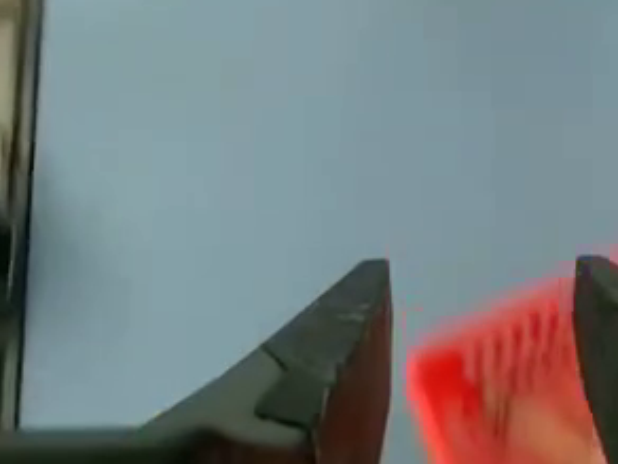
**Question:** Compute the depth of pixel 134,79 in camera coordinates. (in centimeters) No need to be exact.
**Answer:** ~41 centimeters

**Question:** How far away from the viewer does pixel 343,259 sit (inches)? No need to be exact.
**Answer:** ~12 inches

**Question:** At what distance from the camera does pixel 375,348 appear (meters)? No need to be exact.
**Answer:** ~0.08 meters

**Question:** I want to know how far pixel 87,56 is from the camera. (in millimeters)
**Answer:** ~439 millimeters

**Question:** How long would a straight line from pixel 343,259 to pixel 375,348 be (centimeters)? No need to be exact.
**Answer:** ~23 centimeters

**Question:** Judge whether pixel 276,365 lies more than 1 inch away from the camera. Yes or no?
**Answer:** yes

